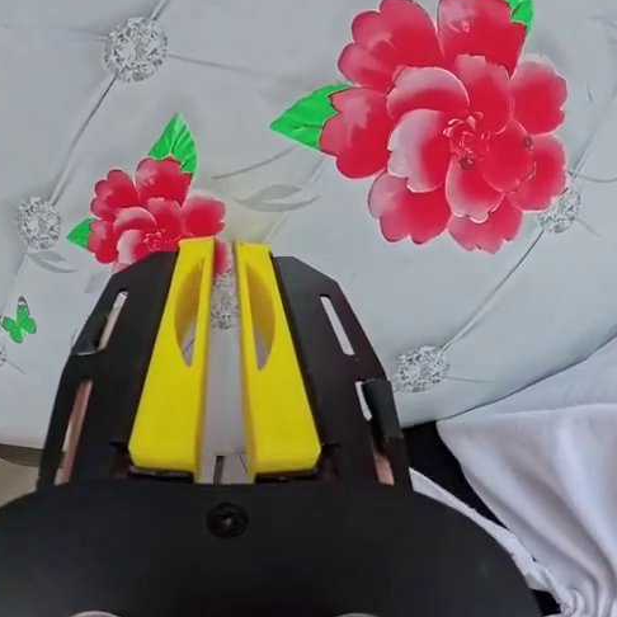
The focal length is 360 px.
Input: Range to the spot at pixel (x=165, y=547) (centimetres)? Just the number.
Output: 4.6
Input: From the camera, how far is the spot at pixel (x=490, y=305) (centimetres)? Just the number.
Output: 19.1
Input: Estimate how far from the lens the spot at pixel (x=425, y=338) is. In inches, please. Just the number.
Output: 7.8
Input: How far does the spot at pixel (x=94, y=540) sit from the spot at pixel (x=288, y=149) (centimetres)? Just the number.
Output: 15.9
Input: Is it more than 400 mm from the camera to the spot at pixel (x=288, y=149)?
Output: No.
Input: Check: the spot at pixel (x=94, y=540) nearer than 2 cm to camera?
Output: No.
